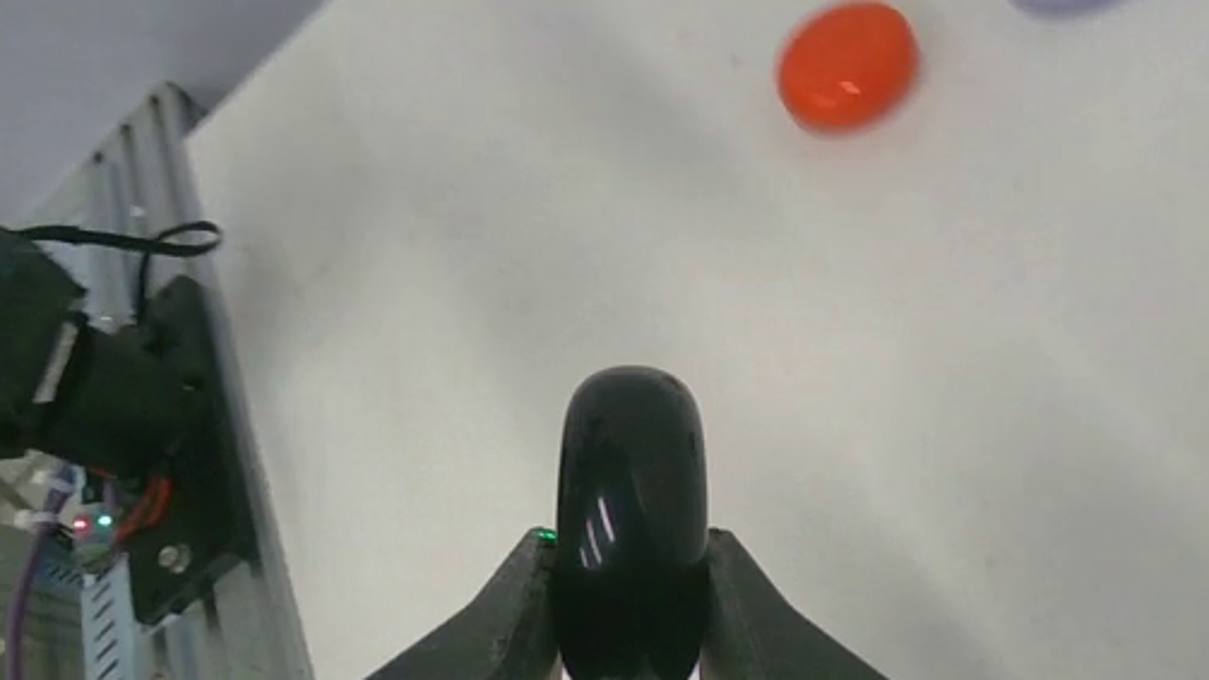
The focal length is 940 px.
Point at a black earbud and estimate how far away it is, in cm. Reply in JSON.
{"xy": [630, 551], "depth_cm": 12.0}
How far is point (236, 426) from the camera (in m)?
0.44
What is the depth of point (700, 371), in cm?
32.2
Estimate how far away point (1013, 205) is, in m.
0.29
